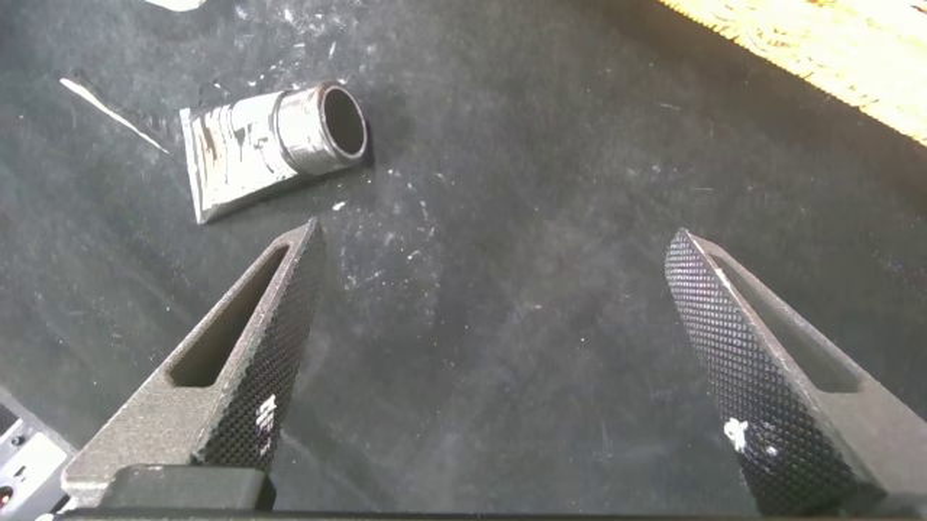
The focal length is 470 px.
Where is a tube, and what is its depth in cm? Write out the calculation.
Location: (275, 146)
Endpoints: (266, 95), (283, 186)
Apparent size = sqrt((283 - 266)^2 + (186 - 95)^2) = 93 px
True size ≈ 5.0 cm
Depth = focal length * true size / apparent size = 470 * 5.0 / 93 = 25.3 cm
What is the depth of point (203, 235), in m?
0.313
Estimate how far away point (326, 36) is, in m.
0.291
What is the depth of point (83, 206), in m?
0.331
